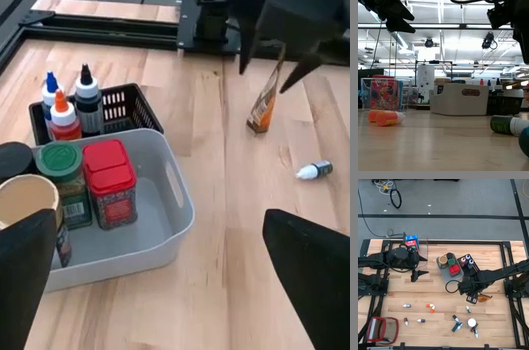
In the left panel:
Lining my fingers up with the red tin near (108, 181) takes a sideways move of 3.4 cm to the left.
